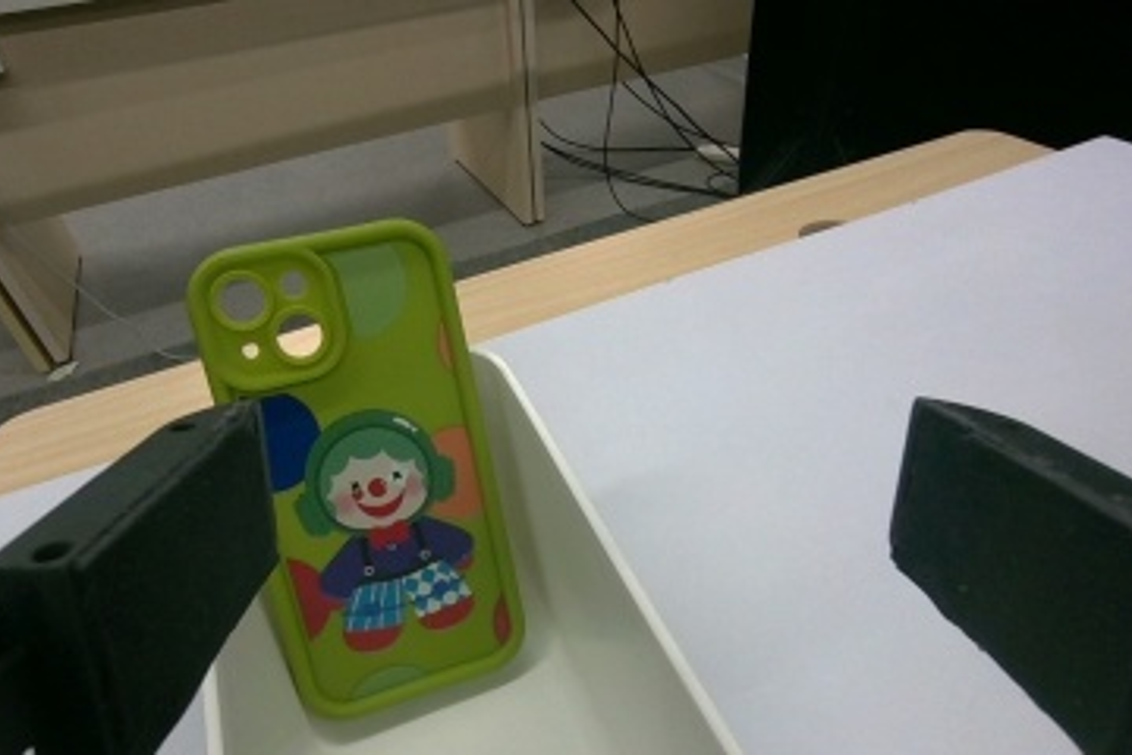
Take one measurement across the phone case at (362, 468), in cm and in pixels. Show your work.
Actual span ≈ 14.9 cm
Edges: (305, 237), (419, 695)
Span in the image = √((419 − 305)² + (695 − 237)²) = 472 px
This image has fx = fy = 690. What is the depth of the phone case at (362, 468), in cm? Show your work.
Depth = focal length × actual span / span in the image = 690 × 14.9 / 472 = 21.8 cm
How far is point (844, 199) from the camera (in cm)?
51.8
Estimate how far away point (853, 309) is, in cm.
37.9
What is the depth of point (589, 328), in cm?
38.3
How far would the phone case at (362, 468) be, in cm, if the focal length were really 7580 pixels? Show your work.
Depth = focal length × actual span / span in the image = 7580 × 14.9 / 472 = 239.3 cm
